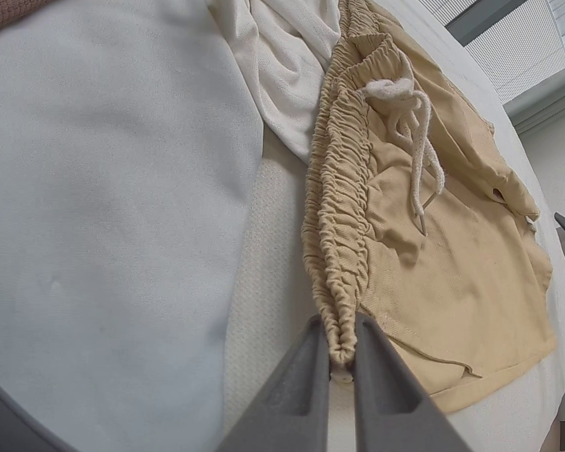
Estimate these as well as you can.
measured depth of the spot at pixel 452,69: 16.0 inches
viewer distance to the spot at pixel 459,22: 33.5 inches
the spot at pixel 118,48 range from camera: 2.9 inches
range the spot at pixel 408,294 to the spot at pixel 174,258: 4.5 inches
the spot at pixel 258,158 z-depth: 4.3 inches
